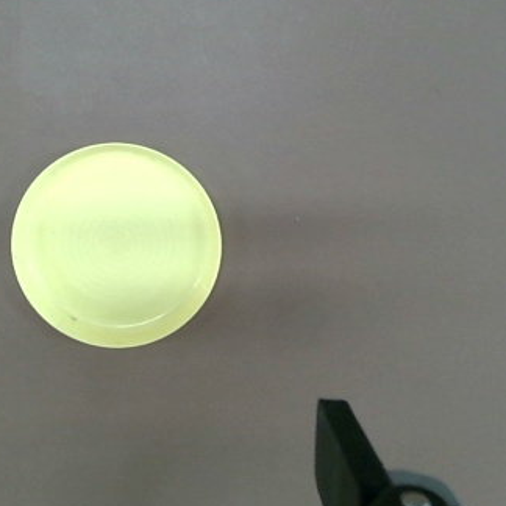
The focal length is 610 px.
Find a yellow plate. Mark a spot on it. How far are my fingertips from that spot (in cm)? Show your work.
Where the fingertips would meet: at (143, 411), depth: about 16.4 cm
Yellow plate: at (114, 239), depth: about 55.0 cm
Ahead = object depth - fingertip depth = 55.0 - 16.4 = 38.6 cm
Right of the fingertips: about -5.2 cm
Down from the fingertips: about -1.6 cm
Distance = sqrt(ahead^2 + right^2 + down^2) = sqrt(38.6^2 + (-5.2)^2 + (-1.6)^2) = 39.0 cm
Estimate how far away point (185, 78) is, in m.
0.53
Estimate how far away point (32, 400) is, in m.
0.57
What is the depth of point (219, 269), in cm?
55.5
